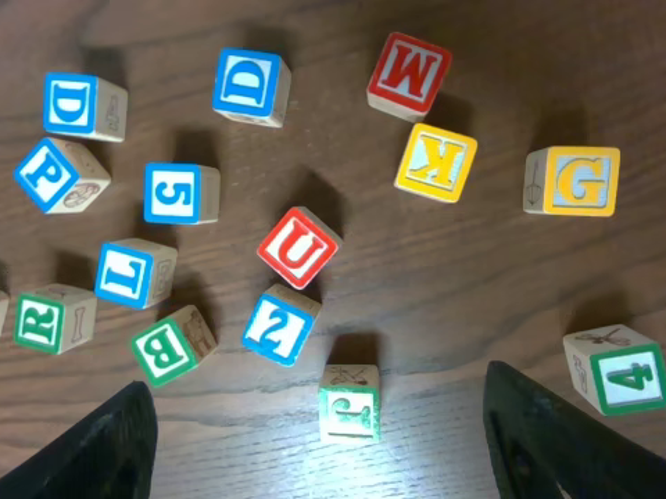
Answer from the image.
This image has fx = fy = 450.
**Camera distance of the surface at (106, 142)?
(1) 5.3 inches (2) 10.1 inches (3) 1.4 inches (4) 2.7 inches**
(2) 10.1 inches

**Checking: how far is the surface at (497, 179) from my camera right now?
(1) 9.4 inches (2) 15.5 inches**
(1) 9.4 inches

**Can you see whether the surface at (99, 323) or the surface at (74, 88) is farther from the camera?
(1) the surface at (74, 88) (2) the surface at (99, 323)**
(2) the surface at (99, 323)

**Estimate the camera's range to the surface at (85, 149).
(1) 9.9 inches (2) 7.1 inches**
(1) 9.9 inches

